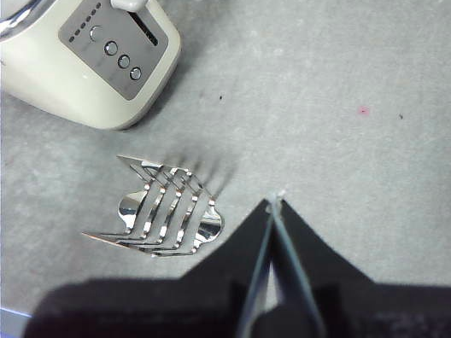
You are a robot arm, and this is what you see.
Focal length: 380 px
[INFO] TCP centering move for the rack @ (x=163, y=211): 4.6 in left, 5.6 in down
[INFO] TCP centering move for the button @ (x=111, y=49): 6.1 in left, 0.6 in up
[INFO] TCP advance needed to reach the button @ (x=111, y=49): 9.6 in
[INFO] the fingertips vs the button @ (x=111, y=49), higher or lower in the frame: lower
